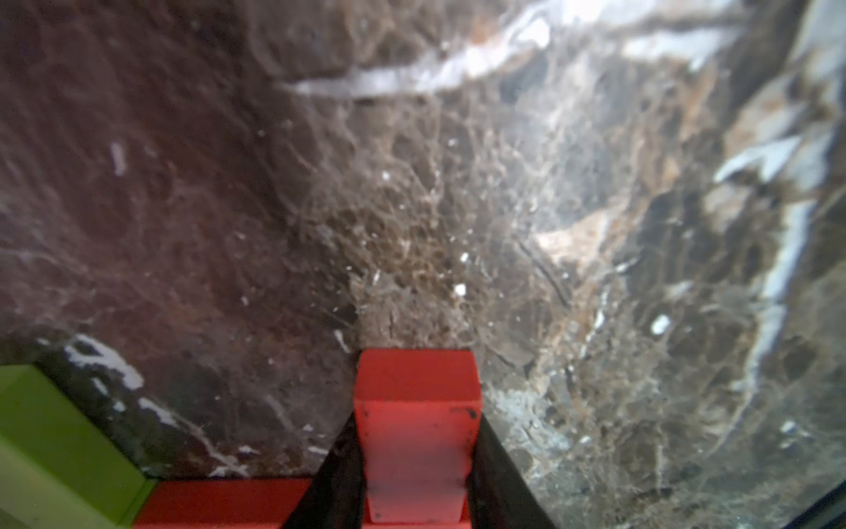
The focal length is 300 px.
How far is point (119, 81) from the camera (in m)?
0.050
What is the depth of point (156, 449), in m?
0.105
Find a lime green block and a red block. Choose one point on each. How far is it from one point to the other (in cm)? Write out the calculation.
Lime green block: at (68, 482), depth ≈ 8.8 cm
Red block: at (418, 390), depth ≈ 7.0 cm
Difference across the image ≈ 11.0 cm
Depth difference = 8.8 - 7.0 = 1.8 cm
Distance = √(difference across the image² + depth difference²) = √(11.0² + 1.8²) = 11.1 cm
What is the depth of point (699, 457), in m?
0.106
